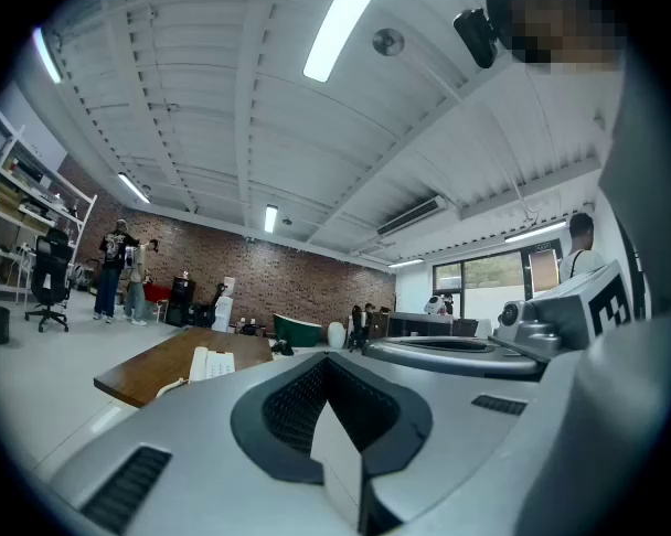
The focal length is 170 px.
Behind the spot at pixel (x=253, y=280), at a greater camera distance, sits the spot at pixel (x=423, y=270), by 3.5 feet.
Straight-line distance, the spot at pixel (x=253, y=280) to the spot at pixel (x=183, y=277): 5.2 feet.
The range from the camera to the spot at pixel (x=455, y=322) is 4.3 feet.
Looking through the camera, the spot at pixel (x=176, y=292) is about 8.5 feet away.
